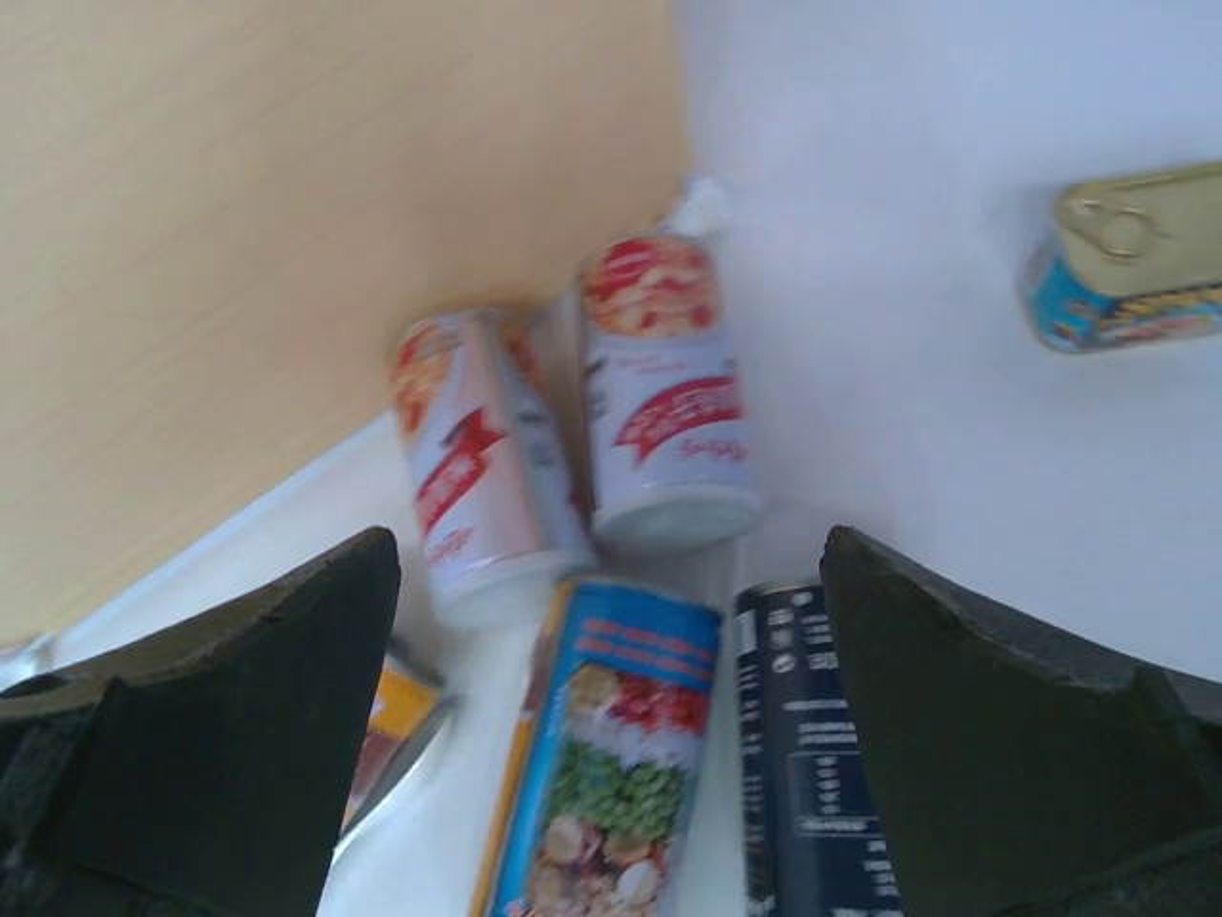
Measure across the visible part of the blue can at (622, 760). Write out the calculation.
Physical size: about 5.5 cm
Opposite edges: (531, 744), (698, 774)
Size in the image = sqrt((698 - 531)^2 + (774 - 744)^2) = 170 px
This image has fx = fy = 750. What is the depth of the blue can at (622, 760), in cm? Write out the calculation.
Depth = focal length * physical size / size in the image = 750 * 5.5 / 170 = 24.3 cm
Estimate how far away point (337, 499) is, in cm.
35.8
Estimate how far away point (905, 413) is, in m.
0.327
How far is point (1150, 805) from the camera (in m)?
0.058
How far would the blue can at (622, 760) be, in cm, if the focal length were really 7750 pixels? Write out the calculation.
Depth = focal length * physical size / size in the image = 7750 * 5.5 / 170 = 250.7 cm
